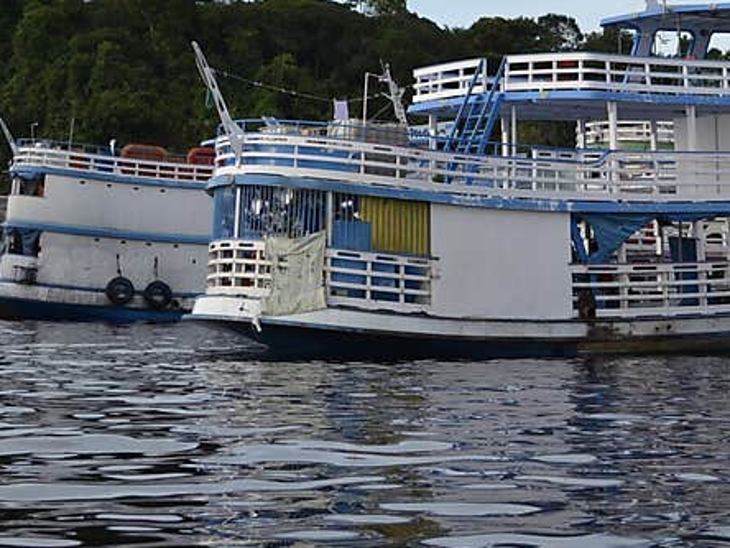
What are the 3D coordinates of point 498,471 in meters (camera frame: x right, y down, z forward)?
(1.00, 1.47, 12.33)

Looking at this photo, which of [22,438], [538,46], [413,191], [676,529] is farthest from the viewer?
[538,46]

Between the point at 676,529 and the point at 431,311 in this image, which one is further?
the point at 431,311

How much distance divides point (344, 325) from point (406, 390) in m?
5.85

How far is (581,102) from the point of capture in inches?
1138

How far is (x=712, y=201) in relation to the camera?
93.0 feet

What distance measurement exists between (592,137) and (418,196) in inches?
372

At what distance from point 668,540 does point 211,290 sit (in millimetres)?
18097

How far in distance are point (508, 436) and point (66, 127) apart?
58.4 metres

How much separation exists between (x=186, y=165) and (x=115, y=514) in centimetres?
3196

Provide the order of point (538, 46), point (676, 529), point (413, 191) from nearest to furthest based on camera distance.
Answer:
1. point (676, 529)
2. point (413, 191)
3. point (538, 46)

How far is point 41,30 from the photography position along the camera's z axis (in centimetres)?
7863

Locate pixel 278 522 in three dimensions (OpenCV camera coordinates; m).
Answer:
(-0.51, 1.49, 10.04)

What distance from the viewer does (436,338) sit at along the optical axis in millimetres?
26171

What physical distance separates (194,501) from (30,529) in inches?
52.4

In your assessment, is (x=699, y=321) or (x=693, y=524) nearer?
(x=693, y=524)

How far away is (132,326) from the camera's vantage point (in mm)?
38836

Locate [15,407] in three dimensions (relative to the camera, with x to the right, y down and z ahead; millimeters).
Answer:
(-3681, 1404, 17894)

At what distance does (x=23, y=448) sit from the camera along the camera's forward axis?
1402 centimetres

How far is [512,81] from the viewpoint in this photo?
1130 inches

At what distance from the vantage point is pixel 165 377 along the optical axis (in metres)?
22.2

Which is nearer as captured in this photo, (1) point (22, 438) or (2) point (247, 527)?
(2) point (247, 527)

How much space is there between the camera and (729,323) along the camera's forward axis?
28.3m
